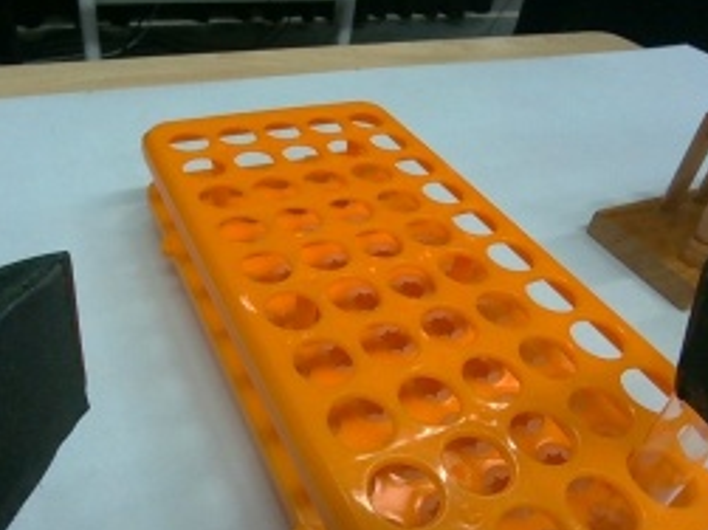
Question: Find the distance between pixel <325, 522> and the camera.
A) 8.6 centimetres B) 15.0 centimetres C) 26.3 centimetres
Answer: B) 15.0 centimetres

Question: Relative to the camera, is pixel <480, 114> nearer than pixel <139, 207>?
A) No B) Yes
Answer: A) No

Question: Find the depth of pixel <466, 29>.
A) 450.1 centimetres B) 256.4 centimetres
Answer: B) 256.4 centimetres

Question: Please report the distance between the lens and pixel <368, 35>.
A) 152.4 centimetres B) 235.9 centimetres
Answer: B) 235.9 centimetres

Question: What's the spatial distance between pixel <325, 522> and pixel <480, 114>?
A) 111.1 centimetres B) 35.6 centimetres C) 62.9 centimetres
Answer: B) 35.6 centimetres

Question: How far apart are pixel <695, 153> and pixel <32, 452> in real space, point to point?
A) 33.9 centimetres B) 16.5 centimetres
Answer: A) 33.9 centimetres

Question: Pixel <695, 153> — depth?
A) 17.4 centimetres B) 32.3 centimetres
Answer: B) 32.3 centimetres

